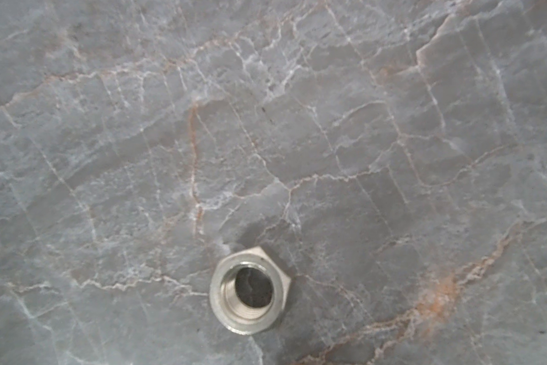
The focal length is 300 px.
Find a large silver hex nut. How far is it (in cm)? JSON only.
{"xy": [248, 285], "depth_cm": 9.9}
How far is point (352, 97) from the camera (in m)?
0.099
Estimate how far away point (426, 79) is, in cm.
9.8
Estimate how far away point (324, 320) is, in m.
0.099
